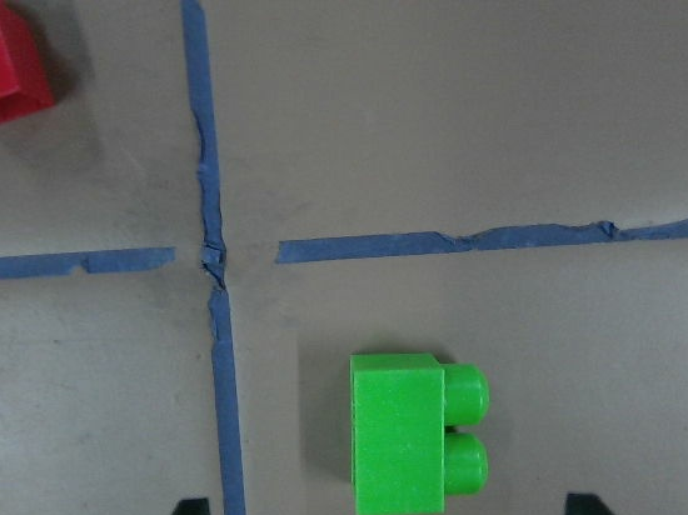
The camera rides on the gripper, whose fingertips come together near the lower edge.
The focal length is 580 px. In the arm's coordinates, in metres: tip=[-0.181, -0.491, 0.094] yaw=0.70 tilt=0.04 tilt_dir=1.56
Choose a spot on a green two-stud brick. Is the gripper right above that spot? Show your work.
Green two-stud brick: pixel (402, 433)
Going straight down, the gripper lands at: (366, 424)
Gap right in the picture ≈ 0.015 m
Gap up in the picture ≈ -0.004 m
Picture right, in the arm's axes = (cos(yaw), sin(yaw)) = (cos(0.70), sin(0.70)) = (0.765, 0.644)
Picture up, in the arm's axes = (-sin(yaw), cos(yaw)) = (-0.644, 0.765)
Move = gap right × picture right + gap up × picture up = 0.015 × (0.765, 0.644) + (-0.004) × (-0.644, 0.765) = (0.014, 0.007) m
New position = tip + move = (-0.181, -0.491) + (0.014, 0.007) = (-0.167, -0.484) m
Length of the move = √(0.014² + 0.007²) = 0.016 m
Lined up (within 0.02 m)? 0.016 < 0.02, so yes
